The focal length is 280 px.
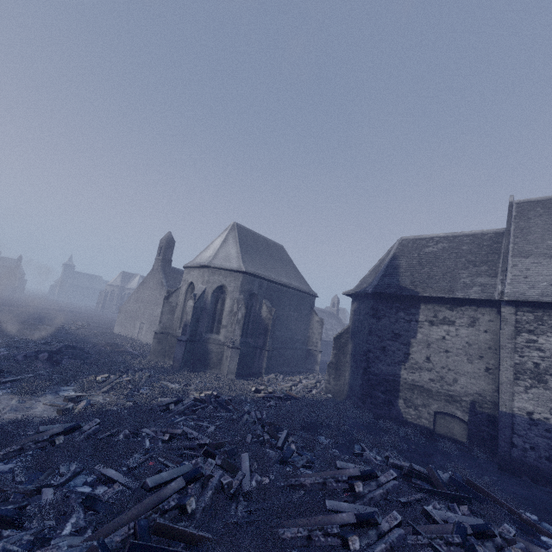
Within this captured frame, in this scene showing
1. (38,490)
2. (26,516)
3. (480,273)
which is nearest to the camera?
(26,516)

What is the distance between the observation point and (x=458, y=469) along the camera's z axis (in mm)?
9836

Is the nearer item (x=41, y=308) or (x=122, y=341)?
(x=122, y=341)

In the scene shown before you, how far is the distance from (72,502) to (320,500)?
17.6 ft

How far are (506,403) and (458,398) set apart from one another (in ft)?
6.41

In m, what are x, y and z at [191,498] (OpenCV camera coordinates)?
(-1.68, 4.44, 5.52)

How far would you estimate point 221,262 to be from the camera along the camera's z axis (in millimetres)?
20562

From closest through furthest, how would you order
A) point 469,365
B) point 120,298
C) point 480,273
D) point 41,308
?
1. point 469,365
2. point 480,273
3. point 41,308
4. point 120,298

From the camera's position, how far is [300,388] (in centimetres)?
1811

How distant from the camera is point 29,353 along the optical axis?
1543cm

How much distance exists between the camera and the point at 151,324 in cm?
2978

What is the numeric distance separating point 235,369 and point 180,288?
7640mm

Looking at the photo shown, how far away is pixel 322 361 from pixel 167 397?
101ft

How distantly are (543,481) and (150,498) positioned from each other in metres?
13.8

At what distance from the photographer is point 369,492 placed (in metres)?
7.33

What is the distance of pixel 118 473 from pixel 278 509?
3.90m

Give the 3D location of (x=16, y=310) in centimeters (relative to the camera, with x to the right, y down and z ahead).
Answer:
(-3935, 530, 4191)

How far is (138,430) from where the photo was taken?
9.34 m

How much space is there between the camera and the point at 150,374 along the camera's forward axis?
16.0 m

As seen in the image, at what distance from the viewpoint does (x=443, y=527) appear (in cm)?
605

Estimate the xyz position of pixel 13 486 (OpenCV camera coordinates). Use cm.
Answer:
(-537, 430, 565)

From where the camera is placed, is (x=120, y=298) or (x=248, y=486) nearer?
(x=248, y=486)

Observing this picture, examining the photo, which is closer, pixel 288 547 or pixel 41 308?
pixel 288 547
